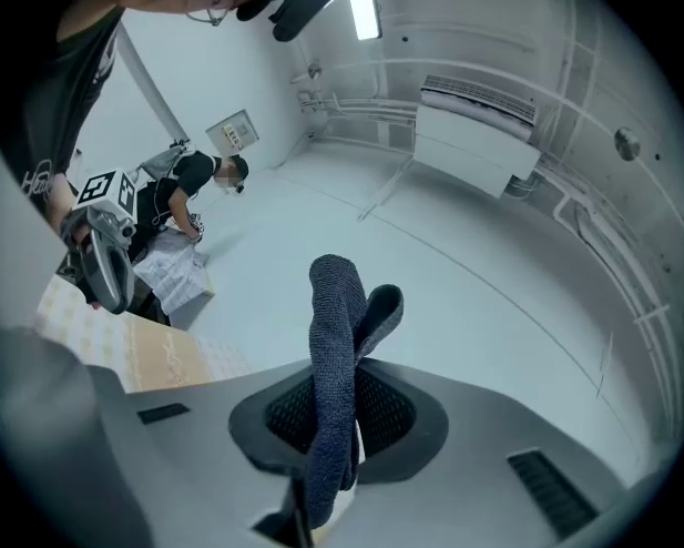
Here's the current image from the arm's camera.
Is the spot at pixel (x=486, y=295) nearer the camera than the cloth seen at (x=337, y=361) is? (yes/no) No.
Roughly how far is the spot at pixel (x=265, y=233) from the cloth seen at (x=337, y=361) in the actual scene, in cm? About 171.2 cm, straight-line.
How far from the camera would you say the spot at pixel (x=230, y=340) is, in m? It's about 1.027 m away.
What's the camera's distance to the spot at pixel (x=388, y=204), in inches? Looks like 58.0 in.
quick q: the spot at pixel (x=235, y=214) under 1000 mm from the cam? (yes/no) No.
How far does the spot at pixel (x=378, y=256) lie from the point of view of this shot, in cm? 120.4 cm or so.
